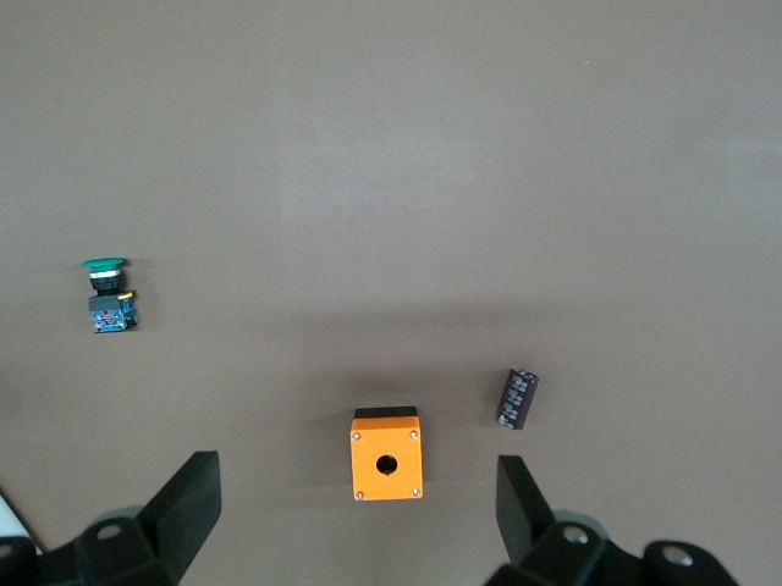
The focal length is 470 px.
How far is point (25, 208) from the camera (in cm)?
50.7
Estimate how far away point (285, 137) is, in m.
0.497
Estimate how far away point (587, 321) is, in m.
0.529
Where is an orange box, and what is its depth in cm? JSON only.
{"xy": [386, 458], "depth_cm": 49.9}
